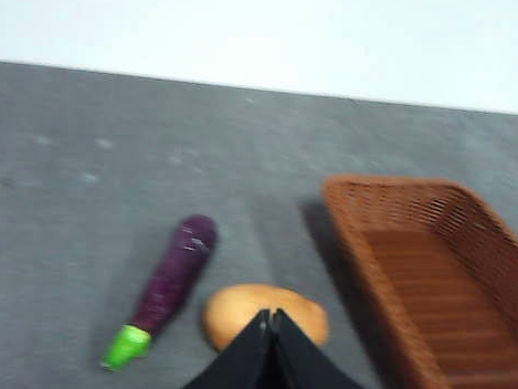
Prompt: 1.6 centimetres: is the eggplant wider than that? Return a boolean.
Response: True

Prompt: Not the pixel distance, the real one: how far is the eggplant @ (165, 286) from the potato @ (234, 311) (centimetres)?
Response: 6.2 centimetres

